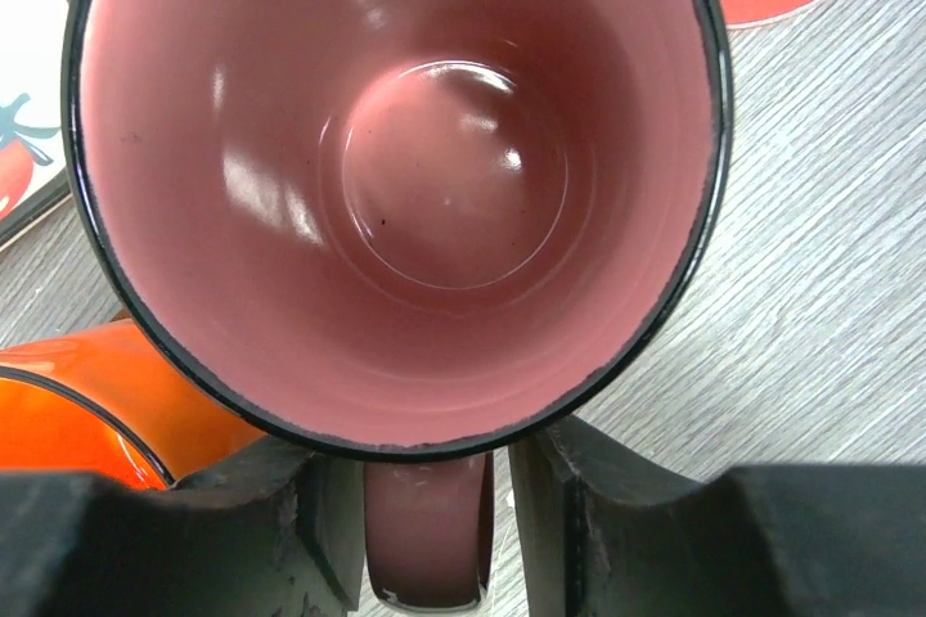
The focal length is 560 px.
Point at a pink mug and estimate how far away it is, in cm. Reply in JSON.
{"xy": [398, 183], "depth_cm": 14.8}
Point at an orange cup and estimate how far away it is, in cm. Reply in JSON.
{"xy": [76, 401], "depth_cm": 10.9}
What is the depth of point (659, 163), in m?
0.081
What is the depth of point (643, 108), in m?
0.086
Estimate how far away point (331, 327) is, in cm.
11.1
